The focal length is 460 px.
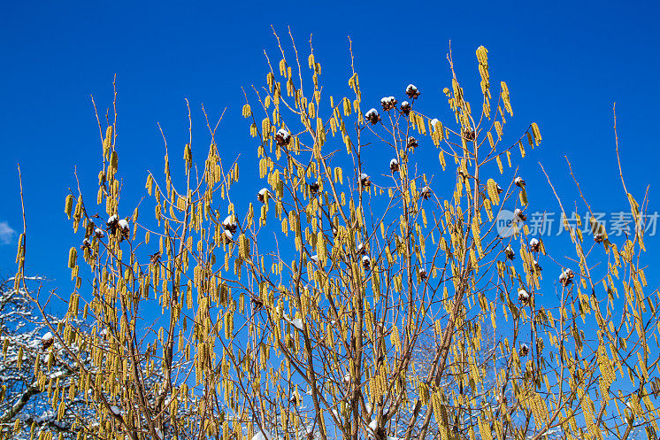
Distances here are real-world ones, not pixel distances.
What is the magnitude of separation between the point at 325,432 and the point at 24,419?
344 inches

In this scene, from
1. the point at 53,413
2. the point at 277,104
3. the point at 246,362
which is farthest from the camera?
the point at 53,413

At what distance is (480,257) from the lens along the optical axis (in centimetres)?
230

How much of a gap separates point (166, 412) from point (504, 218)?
2165 millimetres

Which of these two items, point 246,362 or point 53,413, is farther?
point 53,413

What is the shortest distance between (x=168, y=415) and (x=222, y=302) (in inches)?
34.7

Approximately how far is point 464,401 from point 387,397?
0.73 meters

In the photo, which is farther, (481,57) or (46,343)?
(46,343)

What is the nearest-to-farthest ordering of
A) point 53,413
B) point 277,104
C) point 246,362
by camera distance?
point 246,362
point 277,104
point 53,413

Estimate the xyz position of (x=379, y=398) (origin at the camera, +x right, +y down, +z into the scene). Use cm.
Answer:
(25, 88, 225)

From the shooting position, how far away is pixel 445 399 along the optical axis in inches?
84.8

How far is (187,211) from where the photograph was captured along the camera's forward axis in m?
2.64

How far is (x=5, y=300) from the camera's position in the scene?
9875 mm

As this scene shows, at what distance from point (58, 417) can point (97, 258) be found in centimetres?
103

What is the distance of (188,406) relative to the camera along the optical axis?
3056 millimetres

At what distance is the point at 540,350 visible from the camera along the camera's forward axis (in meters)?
2.66

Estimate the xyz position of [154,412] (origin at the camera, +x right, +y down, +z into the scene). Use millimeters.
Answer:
(-971, 1068, 2543)

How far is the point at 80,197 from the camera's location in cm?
260

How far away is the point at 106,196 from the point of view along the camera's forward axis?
8.85 ft

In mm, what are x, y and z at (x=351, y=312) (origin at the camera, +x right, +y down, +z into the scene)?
(110, 464, 2299)

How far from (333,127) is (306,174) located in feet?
1.07

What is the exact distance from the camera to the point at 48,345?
2.98 meters
